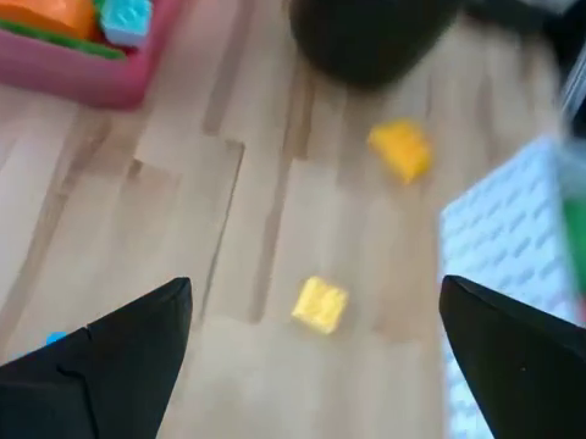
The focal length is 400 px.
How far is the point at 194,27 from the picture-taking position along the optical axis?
0.397m

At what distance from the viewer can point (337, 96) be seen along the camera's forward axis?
408mm

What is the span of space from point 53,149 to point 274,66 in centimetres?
21.9

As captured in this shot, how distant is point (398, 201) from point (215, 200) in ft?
0.557

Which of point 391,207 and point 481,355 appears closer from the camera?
point 481,355

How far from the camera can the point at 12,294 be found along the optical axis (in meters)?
0.262

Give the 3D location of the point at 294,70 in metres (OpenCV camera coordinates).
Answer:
(0.002, -0.154, 0.408)

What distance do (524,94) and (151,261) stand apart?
0.469 meters

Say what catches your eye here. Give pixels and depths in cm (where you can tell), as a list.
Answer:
- yellow block [320, 304]: 29.3 cm
- black pot [369, 44]: 35.0 cm
- blue block [55, 338]

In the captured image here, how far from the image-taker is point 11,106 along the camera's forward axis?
0.316 m

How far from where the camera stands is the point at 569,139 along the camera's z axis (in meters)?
0.472

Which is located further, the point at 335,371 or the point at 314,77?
the point at 314,77

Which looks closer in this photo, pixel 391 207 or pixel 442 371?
pixel 442 371

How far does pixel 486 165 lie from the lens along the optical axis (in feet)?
1.381

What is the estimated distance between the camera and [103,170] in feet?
1.030

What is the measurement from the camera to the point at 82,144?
1.043 ft

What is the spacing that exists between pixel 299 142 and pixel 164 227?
14.8 cm

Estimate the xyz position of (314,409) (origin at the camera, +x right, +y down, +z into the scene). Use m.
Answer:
(0.015, 0.136, 0.282)
